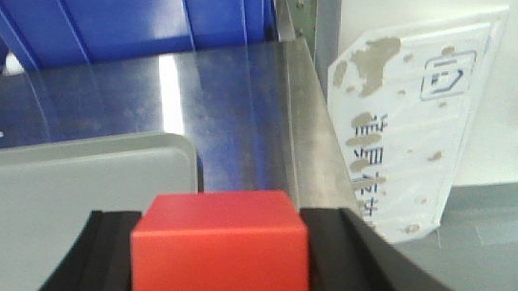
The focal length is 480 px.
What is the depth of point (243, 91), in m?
0.499
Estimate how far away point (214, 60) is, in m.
0.538
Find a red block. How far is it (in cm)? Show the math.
Position in the image: (219, 267)
Opposite edges: (131, 279), (310, 273)
Apparent size = sqrt((310 - 131)**2 + (279 - 273)**2) = 179 px
True size ~ 3.5 cm
Depth = focal length * true size / apparent size = 480 * 3.5 / 179 = 9.4 cm
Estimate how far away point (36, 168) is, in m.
0.448
